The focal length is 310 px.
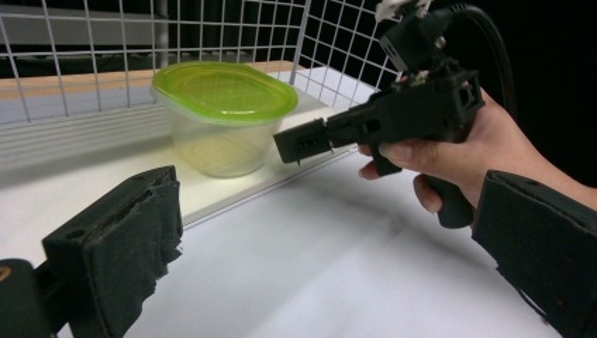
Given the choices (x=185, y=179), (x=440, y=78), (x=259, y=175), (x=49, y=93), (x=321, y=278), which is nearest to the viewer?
(x=440, y=78)

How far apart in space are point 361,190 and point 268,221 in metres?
0.11

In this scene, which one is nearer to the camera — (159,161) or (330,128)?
(330,128)

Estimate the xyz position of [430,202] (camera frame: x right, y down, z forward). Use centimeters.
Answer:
(9.6, 2.4, 21.8)

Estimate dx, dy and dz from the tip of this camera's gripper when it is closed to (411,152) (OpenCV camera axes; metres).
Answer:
(0.063, -0.017, 0.084)

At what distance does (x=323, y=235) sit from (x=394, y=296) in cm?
6.5

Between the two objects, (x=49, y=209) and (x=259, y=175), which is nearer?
(x=49, y=209)

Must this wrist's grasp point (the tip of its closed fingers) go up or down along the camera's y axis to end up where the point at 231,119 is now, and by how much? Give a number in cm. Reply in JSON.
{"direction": "up", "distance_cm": 4.0}

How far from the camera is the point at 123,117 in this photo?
0.28 metres

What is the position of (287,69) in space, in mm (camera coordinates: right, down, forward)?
(-18, -194, 599)

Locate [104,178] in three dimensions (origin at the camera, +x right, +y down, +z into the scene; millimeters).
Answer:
(-134, 7, 212)

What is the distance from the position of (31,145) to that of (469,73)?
0.30 m

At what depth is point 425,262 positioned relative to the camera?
23.8 centimetres

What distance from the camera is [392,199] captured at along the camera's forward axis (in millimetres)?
297

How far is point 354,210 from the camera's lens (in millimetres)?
269

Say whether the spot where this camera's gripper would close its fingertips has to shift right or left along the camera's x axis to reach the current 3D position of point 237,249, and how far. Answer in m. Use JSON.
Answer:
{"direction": "left", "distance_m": 0.051}

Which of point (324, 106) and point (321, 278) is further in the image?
point (324, 106)

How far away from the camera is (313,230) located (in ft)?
0.78

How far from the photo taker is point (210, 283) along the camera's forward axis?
7.16 inches

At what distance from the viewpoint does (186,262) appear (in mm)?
190

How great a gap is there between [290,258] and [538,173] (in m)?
0.16

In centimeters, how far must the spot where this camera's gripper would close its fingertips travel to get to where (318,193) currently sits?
16.6

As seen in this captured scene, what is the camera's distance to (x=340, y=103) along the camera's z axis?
18.10 inches

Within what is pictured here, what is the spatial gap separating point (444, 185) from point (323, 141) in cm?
9.1

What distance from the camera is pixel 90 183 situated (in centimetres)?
20.4

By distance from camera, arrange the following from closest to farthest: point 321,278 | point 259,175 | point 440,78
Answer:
1. point 440,78
2. point 321,278
3. point 259,175

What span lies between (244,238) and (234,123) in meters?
0.08
